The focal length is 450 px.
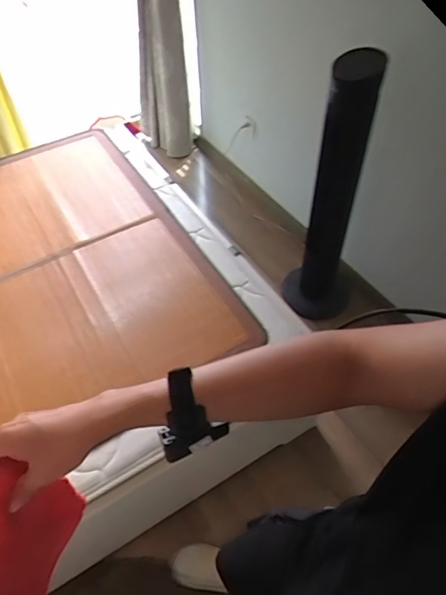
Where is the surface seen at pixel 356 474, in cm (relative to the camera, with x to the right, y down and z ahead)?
(43.5, 57.5, 147.4)

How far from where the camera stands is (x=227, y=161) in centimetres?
236.2

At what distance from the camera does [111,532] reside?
4.378ft

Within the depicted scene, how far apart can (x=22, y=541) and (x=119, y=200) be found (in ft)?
4.73

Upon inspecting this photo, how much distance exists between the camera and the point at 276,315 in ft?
4.39

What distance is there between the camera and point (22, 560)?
0.43m

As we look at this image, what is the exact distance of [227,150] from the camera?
2.25 meters

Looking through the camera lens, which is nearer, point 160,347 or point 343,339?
point 343,339

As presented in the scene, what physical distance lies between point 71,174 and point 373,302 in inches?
52.11

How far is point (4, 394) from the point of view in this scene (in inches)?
49.52

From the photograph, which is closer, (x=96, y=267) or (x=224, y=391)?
(x=224, y=391)

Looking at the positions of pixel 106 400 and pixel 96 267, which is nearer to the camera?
pixel 106 400

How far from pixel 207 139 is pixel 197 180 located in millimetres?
234

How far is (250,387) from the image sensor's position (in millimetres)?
421

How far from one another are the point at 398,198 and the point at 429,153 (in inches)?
8.60

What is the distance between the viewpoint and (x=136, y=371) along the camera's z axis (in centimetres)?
128.3

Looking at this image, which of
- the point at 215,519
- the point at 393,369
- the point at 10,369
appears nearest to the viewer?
the point at 393,369

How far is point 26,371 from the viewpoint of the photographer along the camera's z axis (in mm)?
1291

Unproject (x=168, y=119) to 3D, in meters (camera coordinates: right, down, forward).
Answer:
(-0.303, -0.985, 2.508)

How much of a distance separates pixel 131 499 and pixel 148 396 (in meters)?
1.10

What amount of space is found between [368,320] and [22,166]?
1875 millimetres

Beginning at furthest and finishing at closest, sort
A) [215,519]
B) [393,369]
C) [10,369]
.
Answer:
[215,519]
[10,369]
[393,369]

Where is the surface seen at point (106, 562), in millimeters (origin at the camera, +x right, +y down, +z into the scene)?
(-335, 760, 1302)
